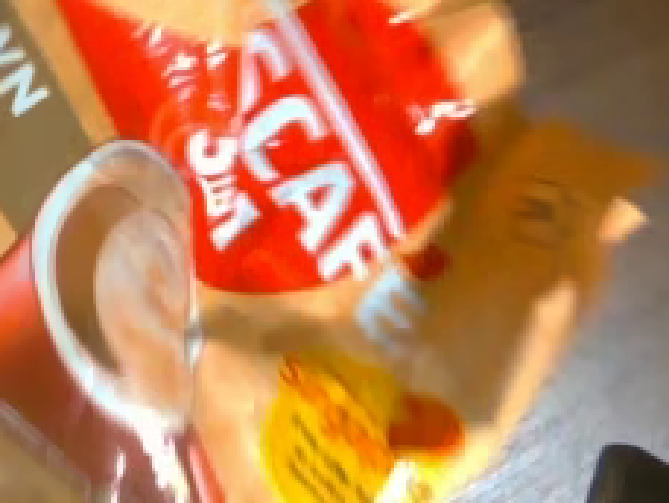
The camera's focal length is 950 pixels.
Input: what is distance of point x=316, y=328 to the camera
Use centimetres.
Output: 22.0 centimetres
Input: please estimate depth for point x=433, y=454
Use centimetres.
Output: 22.1 centimetres
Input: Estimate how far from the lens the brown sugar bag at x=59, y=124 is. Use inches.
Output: 6.0 inches
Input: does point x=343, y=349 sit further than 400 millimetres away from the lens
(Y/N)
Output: N
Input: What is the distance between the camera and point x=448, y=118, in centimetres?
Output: 24.9 centimetres
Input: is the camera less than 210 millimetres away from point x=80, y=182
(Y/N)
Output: Y
